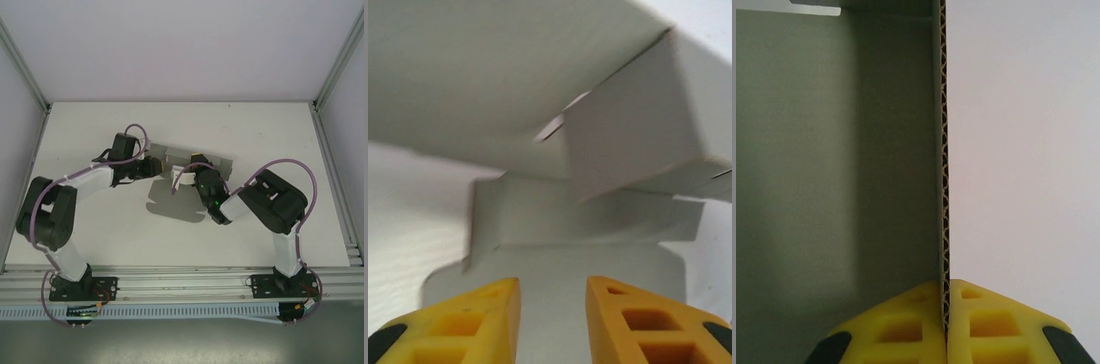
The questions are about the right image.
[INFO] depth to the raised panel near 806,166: 0.103 meters
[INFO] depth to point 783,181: 0.103 meters
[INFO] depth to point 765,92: 0.103 meters
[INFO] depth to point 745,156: 0.103 meters
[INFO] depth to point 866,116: 0.106 meters
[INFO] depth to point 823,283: 0.104 meters
